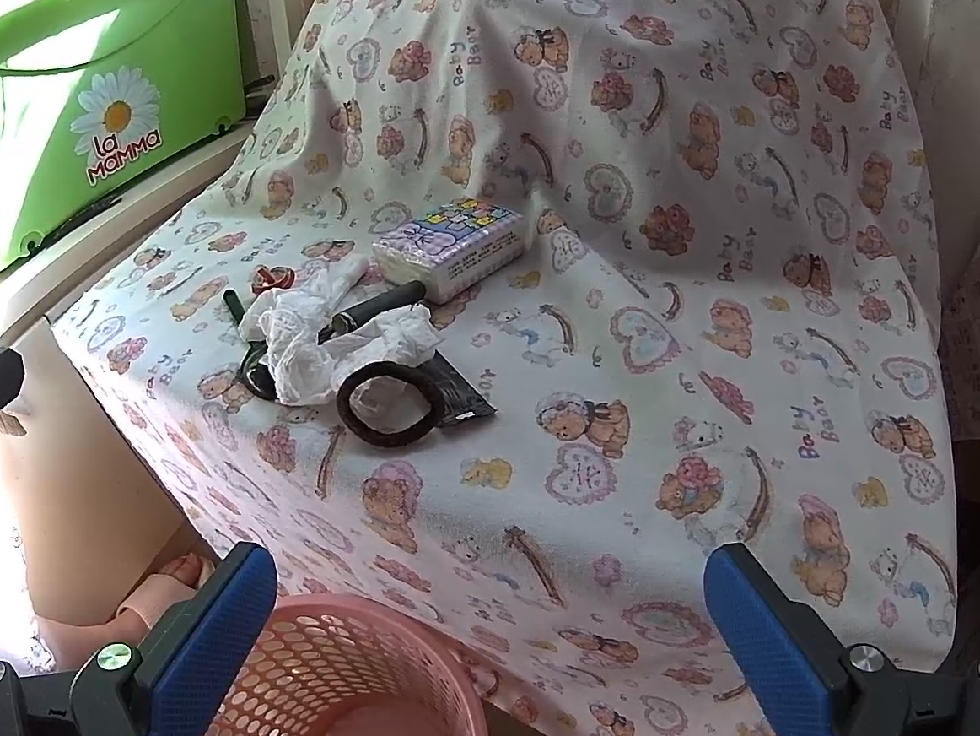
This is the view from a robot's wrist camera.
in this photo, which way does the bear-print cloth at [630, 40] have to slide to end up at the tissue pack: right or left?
left
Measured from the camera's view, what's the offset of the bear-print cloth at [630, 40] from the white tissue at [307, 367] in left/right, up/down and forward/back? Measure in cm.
15.9 right / 19.5 up / 3.1 forward
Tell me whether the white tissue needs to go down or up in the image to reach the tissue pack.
up
